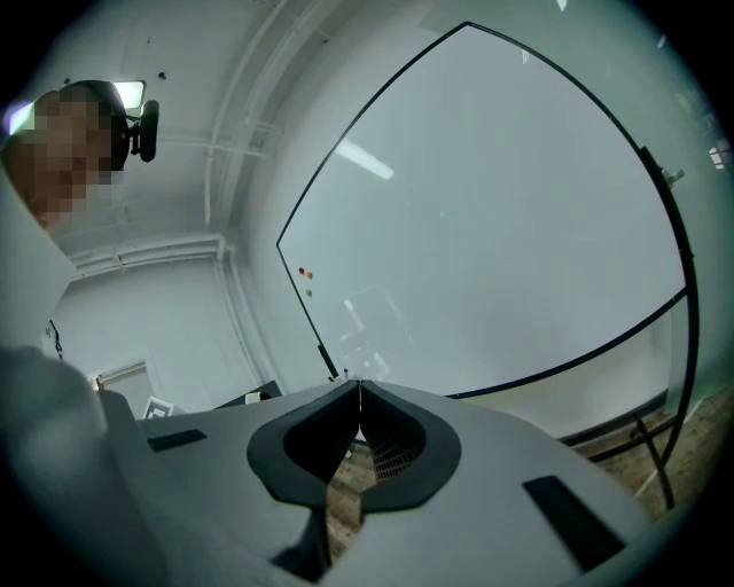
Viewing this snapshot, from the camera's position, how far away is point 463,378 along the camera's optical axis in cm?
40.7

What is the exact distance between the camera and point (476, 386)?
38.6cm

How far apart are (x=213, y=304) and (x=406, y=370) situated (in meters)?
2.293

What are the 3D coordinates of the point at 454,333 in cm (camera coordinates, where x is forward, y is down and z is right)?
(40.3, 9.7, 21.6)

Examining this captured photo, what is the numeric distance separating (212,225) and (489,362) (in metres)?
3.098

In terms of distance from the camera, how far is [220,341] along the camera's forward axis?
1604 mm

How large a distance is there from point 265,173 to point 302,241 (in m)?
1.519

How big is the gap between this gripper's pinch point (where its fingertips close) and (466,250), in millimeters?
362

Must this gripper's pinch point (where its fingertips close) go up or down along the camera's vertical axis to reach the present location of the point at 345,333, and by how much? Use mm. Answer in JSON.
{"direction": "down", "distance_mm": 97}

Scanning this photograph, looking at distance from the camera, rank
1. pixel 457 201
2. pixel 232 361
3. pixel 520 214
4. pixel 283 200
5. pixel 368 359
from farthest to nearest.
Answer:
pixel 232 361
pixel 283 200
pixel 368 359
pixel 457 201
pixel 520 214

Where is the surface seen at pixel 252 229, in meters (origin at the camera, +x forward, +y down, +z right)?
(1.826, -0.791, -1.417)

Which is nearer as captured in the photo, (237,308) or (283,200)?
(283,200)

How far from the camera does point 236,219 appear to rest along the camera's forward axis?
82.85 inches

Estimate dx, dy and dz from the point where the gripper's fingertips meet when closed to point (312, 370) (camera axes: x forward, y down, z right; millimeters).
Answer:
(1469, 699, -542)

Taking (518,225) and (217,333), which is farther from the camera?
(217,333)

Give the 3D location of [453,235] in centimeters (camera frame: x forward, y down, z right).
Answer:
(35.8, -13.3, 19.2)

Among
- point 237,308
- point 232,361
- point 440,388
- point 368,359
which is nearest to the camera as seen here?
point 440,388

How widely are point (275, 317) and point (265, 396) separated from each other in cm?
185.7

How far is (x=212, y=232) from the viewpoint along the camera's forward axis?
1.910 m

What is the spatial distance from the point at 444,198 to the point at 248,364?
2.304 meters

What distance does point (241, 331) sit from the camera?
5.811ft

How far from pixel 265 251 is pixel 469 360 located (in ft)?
6.541

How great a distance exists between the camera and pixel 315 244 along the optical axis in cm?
65.0

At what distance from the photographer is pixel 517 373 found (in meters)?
0.316

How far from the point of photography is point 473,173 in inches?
11.63

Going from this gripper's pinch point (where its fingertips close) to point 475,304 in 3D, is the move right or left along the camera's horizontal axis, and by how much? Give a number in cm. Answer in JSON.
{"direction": "right", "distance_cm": 25.1}

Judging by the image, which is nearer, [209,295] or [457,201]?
[457,201]
